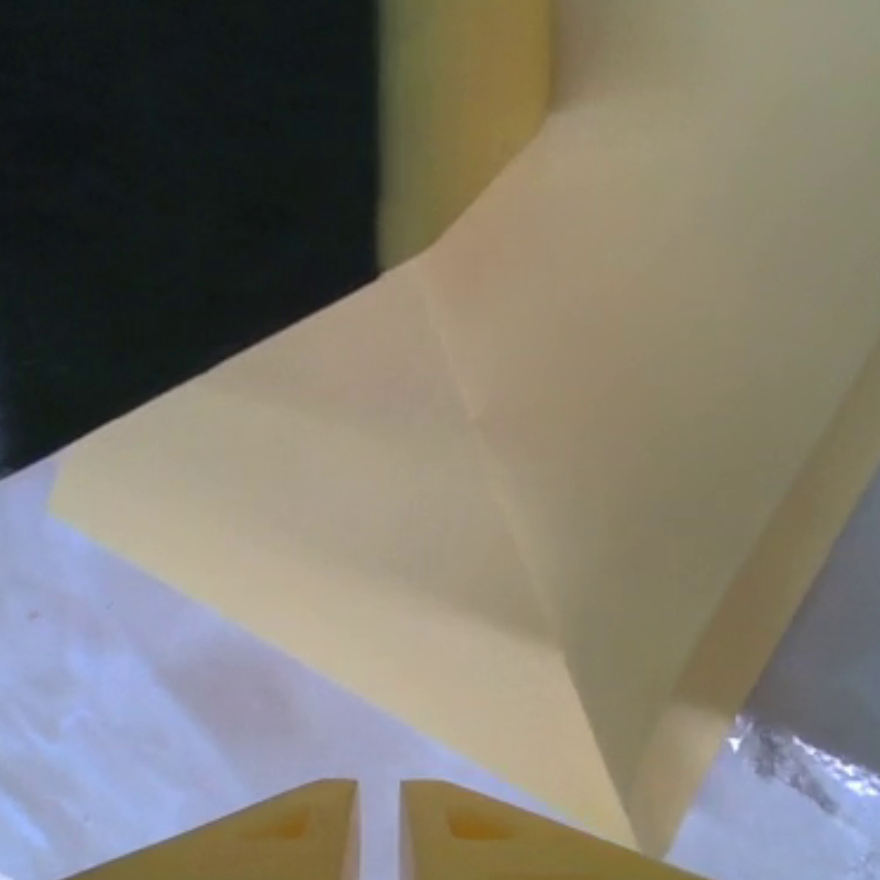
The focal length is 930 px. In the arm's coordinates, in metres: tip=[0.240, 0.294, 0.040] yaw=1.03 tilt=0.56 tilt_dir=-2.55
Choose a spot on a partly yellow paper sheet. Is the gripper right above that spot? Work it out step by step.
Partly yellow paper sheet: at (535, 490)
Where the gripper would land: (506, 691)
Error right in the picture ~ 0.003 m
Error up in the picture ~ 0.028 m
Picture right, in the arm's axes = (cos(yaw), sin(yaw)) = (cos(1.03), sin(1.03)) = (0.515, 0.857)
Picture up, in the arm's axes = (-sin(yaw), cos(yaw)) = (-0.857, 0.515)
Move = error right * picture right + error up * picture up = 0.003 * (0.515, 0.857) + 0.028 * (-0.857, 0.515) = (-0.022, 0.017) m
Goal = tip + move = (0.240, 0.294) + (-0.022, 0.017) = (0.218, 0.311) m
Distance to move = sqrt((-0.022)**2 + 0.017**2) = 0.028 m
Lined up (within 0.02 m)? 0.028 >= 0.02, so no
